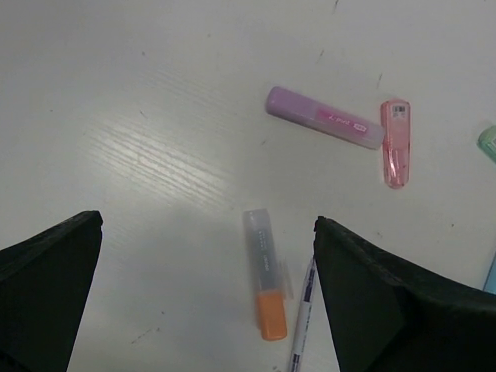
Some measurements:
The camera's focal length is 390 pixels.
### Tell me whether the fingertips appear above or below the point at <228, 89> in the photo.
Below

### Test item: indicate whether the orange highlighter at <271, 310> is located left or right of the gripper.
Right

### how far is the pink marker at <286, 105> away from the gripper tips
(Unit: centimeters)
About 23.7 centimeters

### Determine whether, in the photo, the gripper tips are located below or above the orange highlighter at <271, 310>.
Above

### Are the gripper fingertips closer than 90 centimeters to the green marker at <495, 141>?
Yes

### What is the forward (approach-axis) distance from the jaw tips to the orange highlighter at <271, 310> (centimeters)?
About 5.0 centimeters

